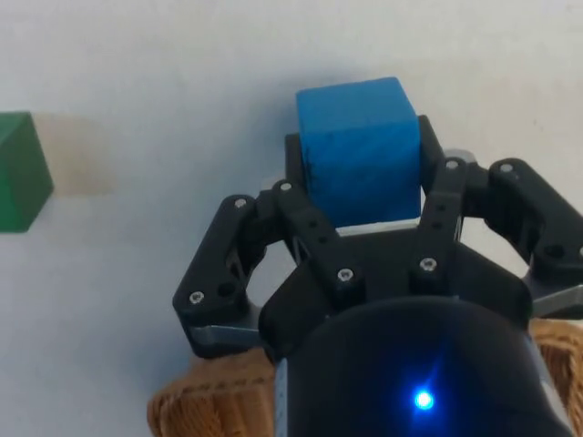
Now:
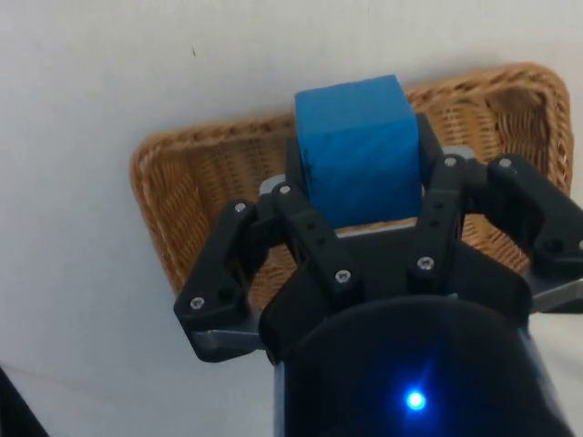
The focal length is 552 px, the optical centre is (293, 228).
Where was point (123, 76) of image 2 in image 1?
[138, 300]
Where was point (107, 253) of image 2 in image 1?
out of view
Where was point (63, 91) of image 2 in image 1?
[73, 311]
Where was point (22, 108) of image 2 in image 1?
[27, 325]
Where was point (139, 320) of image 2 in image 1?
out of view
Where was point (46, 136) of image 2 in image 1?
[51, 347]
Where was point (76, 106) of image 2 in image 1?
[87, 324]
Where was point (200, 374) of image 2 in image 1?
out of view
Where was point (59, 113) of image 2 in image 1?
[68, 329]
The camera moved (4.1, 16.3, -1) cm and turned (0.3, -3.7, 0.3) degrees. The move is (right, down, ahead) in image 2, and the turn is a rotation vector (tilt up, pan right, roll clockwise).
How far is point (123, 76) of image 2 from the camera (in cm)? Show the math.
Same point in image 1: (138, 300)
Lens distortion: small
Without the rotation = (138, 300) rotated by (-0.3, 3.7, -0.3) degrees = (176, 302)
Parallax in y = 302 - 76 = 226 px
Pixels from centre = 302 - 228 = 74 px
Depth = (focal length * move down - pixels from centre * move ahead) / parallax = (552 * 16.3 - 74 * (-1)) / 226 = (8997.6 - (-74)) / 226 = 9071.6 / 226 = 40.1 cm
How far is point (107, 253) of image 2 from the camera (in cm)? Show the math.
Same point in image 1: out of view, so can't triangulate
Depth ~ 49.6 cm
